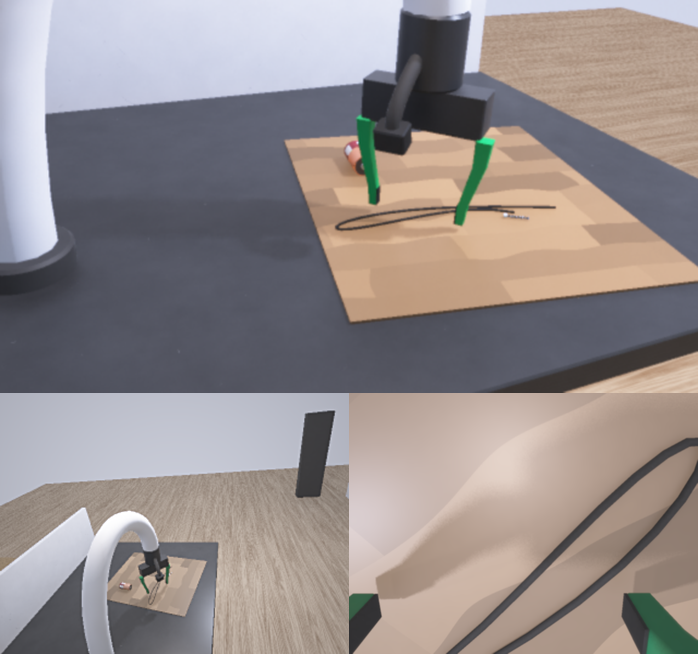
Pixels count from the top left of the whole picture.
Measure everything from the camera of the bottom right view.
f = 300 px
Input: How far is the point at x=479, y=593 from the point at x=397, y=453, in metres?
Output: Just about 0.057 m.
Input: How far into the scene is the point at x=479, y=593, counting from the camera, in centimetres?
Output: It's 11.3 cm away.
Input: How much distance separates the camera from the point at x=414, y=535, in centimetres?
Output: 10.6 cm, roughly.
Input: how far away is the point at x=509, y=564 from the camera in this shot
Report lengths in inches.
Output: Looks like 4.3 in.
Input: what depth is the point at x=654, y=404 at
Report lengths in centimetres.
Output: It's roughly 9.4 cm from the lens.
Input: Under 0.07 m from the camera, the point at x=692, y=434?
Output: nope
